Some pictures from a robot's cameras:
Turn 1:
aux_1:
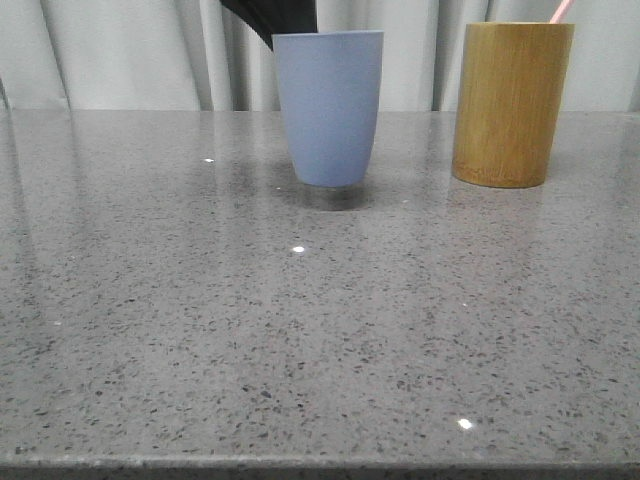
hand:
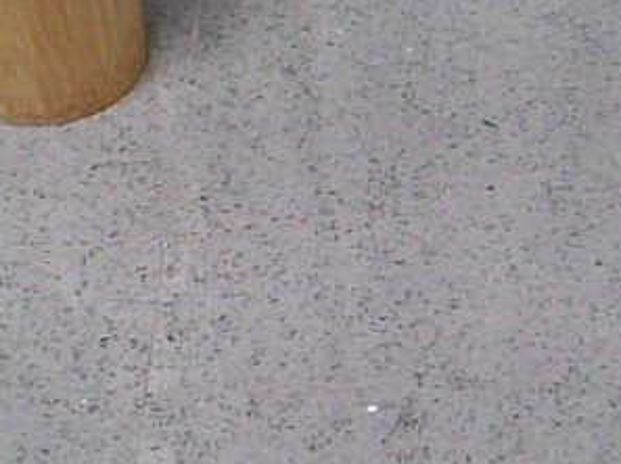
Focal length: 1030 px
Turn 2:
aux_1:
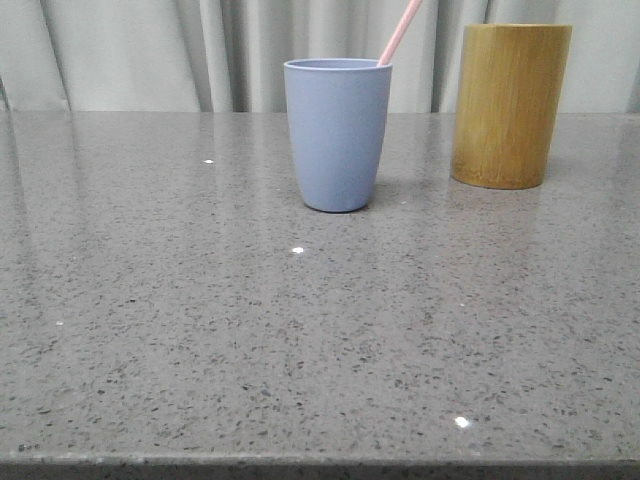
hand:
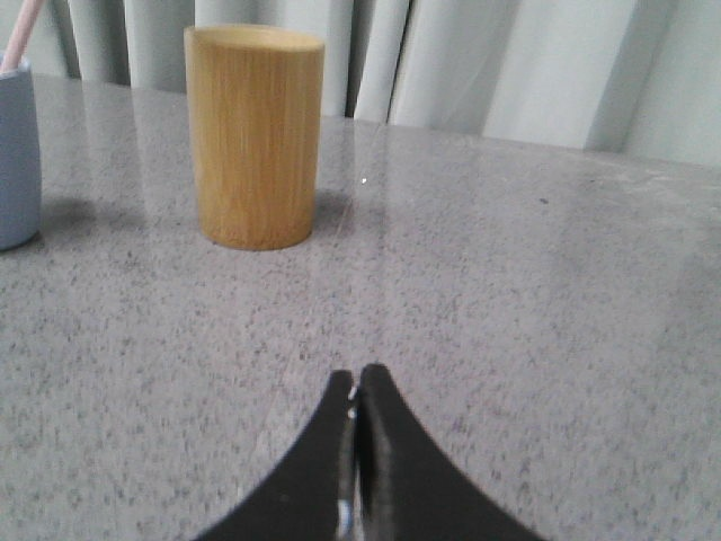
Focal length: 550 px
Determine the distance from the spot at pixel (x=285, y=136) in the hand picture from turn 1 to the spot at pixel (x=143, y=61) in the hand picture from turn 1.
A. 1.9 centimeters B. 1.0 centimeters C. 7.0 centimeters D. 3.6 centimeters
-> C
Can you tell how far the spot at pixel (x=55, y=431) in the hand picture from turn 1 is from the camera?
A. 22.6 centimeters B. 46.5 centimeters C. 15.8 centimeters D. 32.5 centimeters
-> D
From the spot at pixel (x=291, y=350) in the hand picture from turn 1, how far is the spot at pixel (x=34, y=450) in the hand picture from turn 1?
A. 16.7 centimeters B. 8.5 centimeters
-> B
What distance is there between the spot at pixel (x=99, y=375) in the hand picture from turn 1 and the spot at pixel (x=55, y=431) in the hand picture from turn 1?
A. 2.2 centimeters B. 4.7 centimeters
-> A
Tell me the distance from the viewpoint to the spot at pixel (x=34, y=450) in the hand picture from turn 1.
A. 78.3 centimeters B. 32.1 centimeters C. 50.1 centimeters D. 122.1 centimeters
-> B
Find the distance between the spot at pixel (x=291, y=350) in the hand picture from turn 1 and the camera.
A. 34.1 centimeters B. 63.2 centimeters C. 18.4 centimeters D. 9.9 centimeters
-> A
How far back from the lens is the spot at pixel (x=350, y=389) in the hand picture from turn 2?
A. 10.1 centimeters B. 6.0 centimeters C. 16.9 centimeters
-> A
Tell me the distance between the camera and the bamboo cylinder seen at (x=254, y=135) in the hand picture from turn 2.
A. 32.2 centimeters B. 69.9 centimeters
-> A
